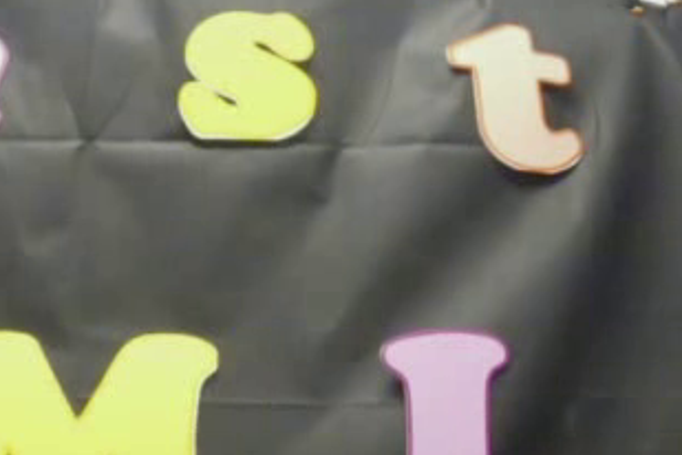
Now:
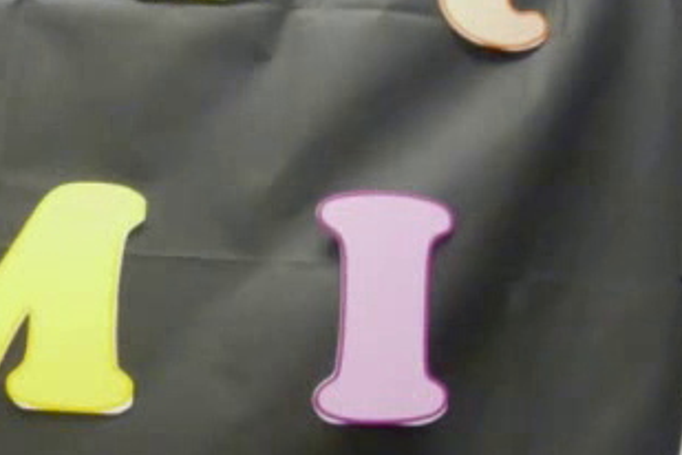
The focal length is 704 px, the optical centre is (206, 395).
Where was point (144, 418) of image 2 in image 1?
out of view
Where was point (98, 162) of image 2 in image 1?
[170, 312]
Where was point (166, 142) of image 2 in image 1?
[233, 290]
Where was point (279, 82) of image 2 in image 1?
[336, 225]
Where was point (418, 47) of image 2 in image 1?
[463, 178]
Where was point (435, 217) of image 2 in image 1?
[492, 351]
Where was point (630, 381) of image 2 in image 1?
out of view
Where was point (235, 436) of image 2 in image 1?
out of view
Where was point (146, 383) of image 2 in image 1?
out of view
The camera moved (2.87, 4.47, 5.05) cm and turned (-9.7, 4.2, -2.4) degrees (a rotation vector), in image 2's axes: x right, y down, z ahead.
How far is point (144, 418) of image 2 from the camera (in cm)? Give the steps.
In image 1: out of view, so can't triangulate
Depth by eye ≈ 78.9 cm
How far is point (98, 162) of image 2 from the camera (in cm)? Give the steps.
In image 1: (170, 312)
Lens distortion: too large to triangulate
Depth by eye ≈ 77.5 cm
